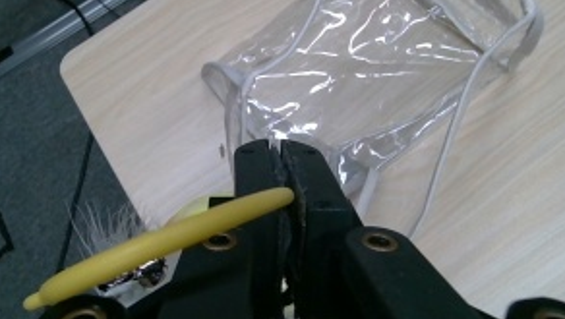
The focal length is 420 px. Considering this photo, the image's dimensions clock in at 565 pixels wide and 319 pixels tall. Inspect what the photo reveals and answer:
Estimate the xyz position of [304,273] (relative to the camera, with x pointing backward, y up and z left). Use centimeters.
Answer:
(-8.2, -2.2, -0.4)

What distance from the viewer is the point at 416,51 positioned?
0.465 meters

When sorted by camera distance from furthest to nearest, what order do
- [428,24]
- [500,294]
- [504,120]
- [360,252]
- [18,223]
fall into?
[18,223], [428,24], [504,120], [500,294], [360,252]

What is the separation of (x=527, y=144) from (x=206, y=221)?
0.438 m

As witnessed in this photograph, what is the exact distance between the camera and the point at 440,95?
1.480 feet

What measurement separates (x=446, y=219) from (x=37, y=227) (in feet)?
3.463

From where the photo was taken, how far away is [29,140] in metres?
1.144

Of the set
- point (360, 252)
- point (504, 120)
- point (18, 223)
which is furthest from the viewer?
point (18, 223)

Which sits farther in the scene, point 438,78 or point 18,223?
point 18,223

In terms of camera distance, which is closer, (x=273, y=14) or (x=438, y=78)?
(x=438, y=78)

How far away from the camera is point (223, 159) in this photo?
0.445 metres

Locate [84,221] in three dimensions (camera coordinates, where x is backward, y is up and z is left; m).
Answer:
(-1.072, -0.166, 0.529)

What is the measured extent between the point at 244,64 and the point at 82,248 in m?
0.830

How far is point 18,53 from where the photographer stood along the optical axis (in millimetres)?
1226

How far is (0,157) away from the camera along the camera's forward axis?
3.721ft

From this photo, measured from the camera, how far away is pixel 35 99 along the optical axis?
1.178 meters

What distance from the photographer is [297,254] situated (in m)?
0.086

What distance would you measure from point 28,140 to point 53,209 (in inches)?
9.13

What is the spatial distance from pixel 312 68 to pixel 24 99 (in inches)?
42.48

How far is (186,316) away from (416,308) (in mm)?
31

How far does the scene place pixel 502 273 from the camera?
403mm

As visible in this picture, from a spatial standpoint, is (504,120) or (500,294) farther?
(504,120)

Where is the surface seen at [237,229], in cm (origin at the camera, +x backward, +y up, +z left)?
(-8.1, -1.3, 0.9)
